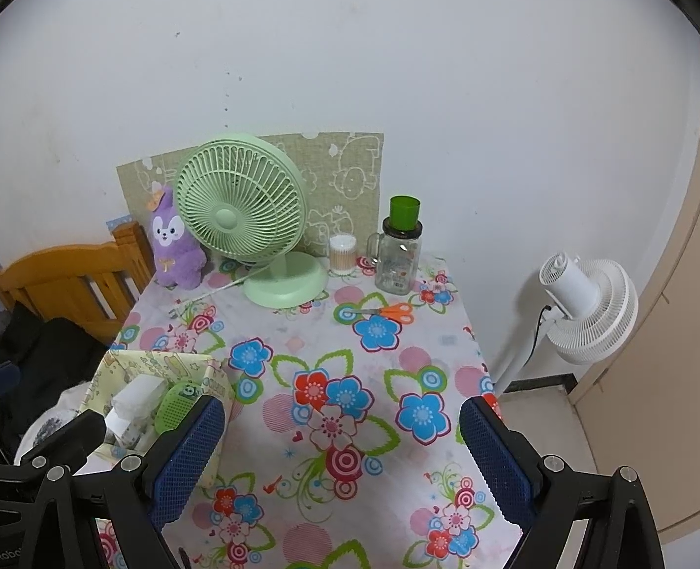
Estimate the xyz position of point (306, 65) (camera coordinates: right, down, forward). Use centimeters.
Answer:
(-7.5, -40.4, 44.6)

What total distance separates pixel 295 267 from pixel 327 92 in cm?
36.2

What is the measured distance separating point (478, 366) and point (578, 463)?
1.11 meters

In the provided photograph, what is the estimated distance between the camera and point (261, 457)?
13.37 inches

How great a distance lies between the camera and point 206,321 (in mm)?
532

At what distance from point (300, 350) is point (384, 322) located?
15.7cm

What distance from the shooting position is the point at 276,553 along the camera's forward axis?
23.9 centimetres

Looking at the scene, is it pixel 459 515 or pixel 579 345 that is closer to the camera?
pixel 459 515

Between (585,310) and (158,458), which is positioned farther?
(585,310)

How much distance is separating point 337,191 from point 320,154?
0.09 metres

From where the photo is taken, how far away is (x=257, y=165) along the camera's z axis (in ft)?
1.18

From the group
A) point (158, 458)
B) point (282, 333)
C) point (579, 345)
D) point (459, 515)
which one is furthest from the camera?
point (579, 345)

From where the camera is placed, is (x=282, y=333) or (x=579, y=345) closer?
(x=282, y=333)

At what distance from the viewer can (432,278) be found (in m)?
0.64

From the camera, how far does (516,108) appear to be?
0.49 m

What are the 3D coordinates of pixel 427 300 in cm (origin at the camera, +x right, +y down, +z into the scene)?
(15.2, 3.0, 58.6)

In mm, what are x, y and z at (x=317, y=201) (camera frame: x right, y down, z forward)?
(-68, -178, 624)

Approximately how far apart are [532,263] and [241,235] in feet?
2.41

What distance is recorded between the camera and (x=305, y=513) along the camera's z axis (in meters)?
0.28

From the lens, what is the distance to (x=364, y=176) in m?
0.59

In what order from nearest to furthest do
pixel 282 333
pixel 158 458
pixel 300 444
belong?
1. pixel 158 458
2. pixel 300 444
3. pixel 282 333

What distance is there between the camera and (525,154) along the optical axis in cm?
55.2

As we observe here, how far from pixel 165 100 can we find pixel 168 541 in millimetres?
750
